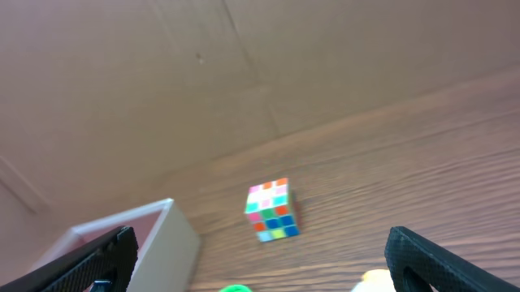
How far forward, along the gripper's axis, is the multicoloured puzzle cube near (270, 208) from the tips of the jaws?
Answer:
Roughly 0.196 m
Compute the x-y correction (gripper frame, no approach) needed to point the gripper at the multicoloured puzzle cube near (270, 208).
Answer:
Right: 0.014 m, then down: 0.138 m
